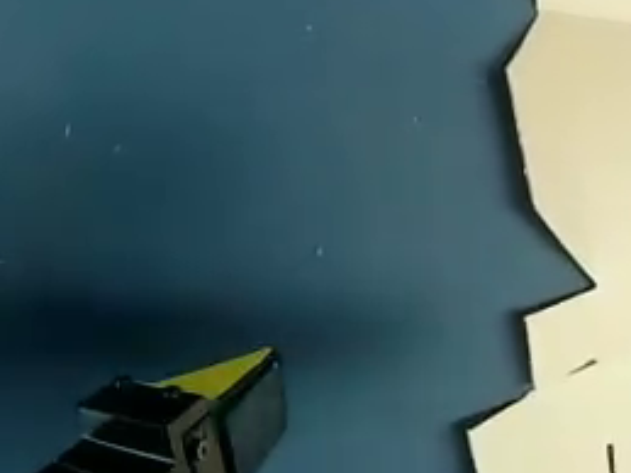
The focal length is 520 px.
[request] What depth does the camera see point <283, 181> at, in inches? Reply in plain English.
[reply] Point <283, 181> has a depth from the camera of 7.5 in.
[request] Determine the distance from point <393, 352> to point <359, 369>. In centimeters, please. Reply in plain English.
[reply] The estimated distance from point <359, 369> to point <393, 352> is 1.5 cm.
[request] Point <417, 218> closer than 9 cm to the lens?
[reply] No
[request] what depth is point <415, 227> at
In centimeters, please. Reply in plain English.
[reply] Along the camera's viewing axis, point <415, 227> is 20.1 cm out.
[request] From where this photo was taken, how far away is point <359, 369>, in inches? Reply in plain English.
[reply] Point <359, 369> has a depth from the camera of 7.6 in.
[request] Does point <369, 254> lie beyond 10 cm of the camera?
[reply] Yes
